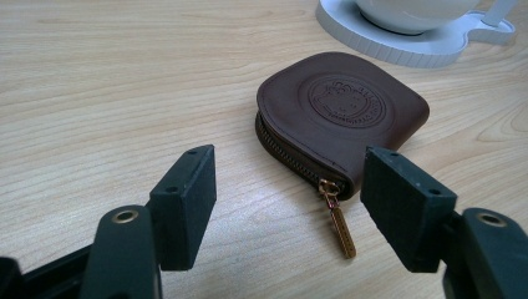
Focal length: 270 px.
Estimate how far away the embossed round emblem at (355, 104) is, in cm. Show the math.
Physical size ~ 4.9 cm
Edges: (308, 89), (384, 114)
Apparent size = sqrt((384 - 308)**2 + (114 - 89)**2) = 80 px
Distance from the camera = focal length * physical size / apparent size = 270 * 4.9 / 80 = 16.5 cm
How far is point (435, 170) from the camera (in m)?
0.180
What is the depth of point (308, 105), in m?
0.162
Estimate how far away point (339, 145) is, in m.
0.145
